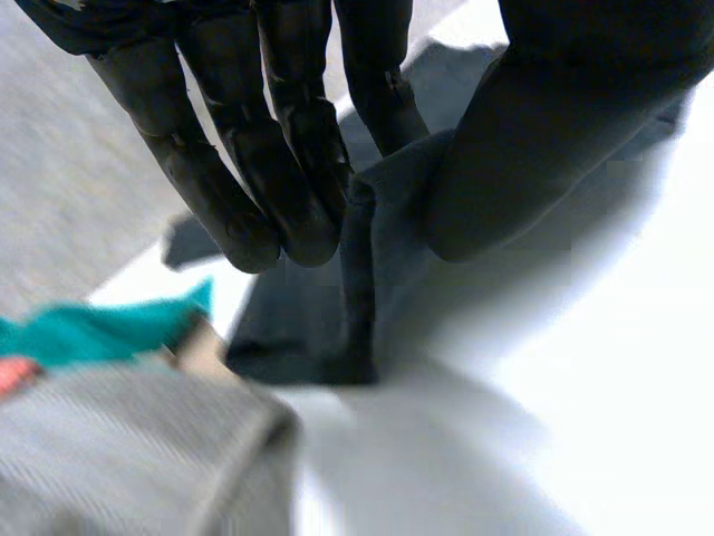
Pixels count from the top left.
Q1. Assess if the grey cloth at <111, 446> is at a larger distance from the camera than the spot at pixel <203, 315>.
A1. no

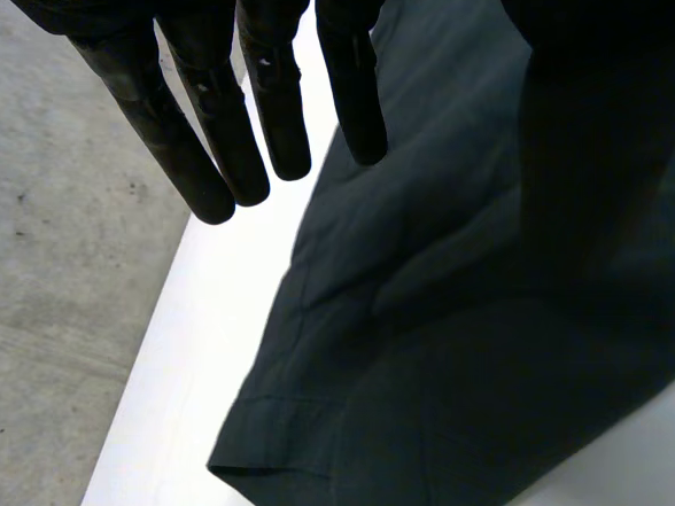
Q2. Assess if the spot at pixel <126, 417> is at a larger distance from the camera than the spot at pixel <505, 352>.
A2. yes

